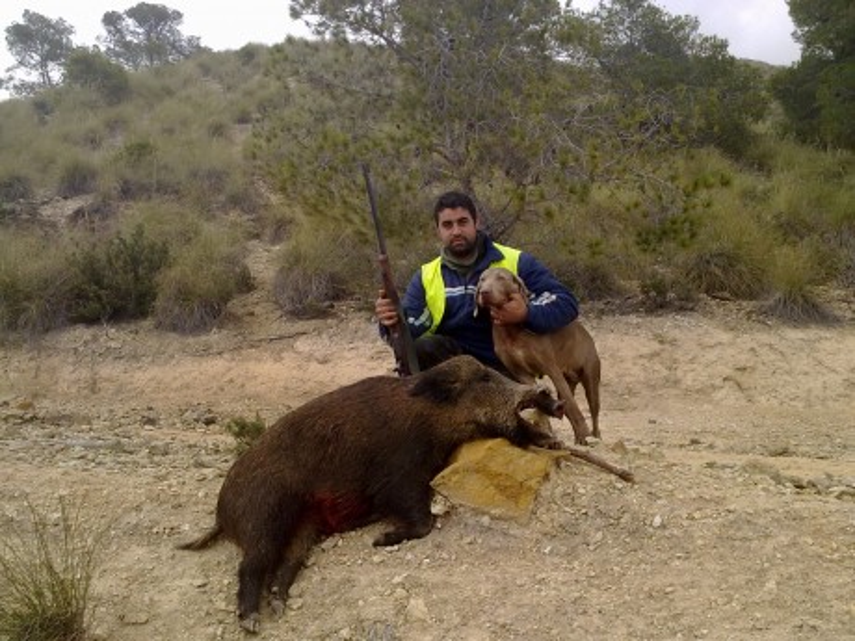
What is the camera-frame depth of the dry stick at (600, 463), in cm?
353.5
